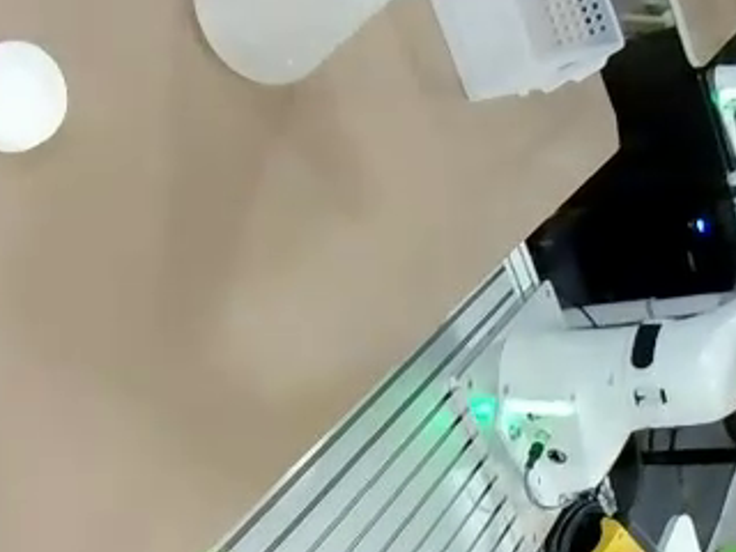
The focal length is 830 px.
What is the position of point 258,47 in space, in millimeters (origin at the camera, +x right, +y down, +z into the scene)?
(-65, -132, 470)

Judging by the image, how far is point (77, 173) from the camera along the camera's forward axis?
40.2 centimetres

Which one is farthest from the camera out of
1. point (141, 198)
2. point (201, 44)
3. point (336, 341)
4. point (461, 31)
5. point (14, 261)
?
point (461, 31)

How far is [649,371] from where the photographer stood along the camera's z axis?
30.43 inches

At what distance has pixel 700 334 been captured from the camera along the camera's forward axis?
75.7 cm

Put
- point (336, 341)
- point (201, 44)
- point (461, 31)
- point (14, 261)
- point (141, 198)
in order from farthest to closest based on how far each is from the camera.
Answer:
point (461, 31)
point (336, 341)
point (201, 44)
point (141, 198)
point (14, 261)

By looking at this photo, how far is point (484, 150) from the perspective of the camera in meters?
0.69

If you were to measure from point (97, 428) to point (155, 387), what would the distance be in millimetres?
41

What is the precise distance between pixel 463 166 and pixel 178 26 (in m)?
0.28

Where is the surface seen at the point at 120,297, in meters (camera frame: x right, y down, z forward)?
(-0.126, 0.010, 0.412)

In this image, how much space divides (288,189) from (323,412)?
13.9 centimetres

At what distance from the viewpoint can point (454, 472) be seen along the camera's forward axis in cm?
82.2

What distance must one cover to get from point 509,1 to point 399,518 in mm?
465

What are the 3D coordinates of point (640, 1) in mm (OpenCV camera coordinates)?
(1105, -1168, 3231)

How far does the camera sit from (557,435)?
2.789 ft

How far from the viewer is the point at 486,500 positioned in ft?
2.81

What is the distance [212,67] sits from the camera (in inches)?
18.89

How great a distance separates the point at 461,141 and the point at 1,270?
406mm

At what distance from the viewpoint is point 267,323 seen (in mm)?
485

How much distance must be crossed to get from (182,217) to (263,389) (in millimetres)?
108

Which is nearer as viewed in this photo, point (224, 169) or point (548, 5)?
point (224, 169)

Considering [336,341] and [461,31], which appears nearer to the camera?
[336,341]
